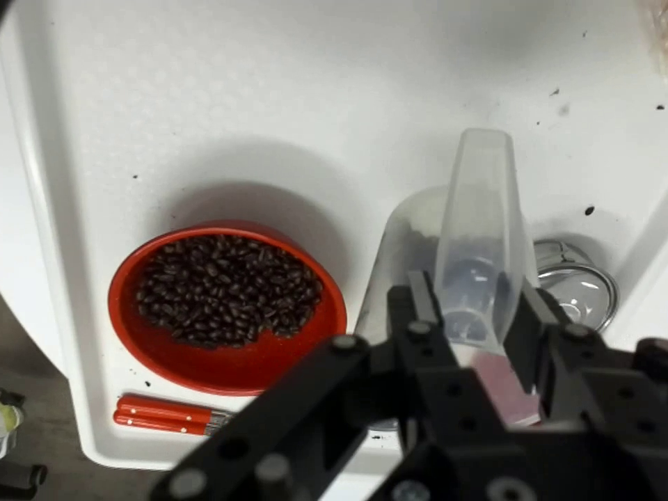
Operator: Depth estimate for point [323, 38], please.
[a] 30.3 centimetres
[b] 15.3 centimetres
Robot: [a] 30.3 centimetres
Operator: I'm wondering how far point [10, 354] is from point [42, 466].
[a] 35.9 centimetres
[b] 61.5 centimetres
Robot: [b] 61.5 centimetres
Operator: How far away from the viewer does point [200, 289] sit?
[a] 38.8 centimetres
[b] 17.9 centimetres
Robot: [a] 38.8 centimetres
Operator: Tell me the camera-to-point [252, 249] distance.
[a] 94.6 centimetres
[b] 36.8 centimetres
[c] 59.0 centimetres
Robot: [b] 36.8 centimetres
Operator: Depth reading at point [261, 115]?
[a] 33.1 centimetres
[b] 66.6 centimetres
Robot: [a] 33.1 centimetres
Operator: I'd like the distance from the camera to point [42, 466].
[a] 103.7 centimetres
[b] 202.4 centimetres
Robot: [b] 202.4 centimetres
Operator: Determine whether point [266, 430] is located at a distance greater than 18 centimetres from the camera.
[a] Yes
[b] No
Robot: [b] No
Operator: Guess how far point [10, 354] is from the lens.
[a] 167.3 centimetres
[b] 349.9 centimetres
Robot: [a] 167.3 centimetres
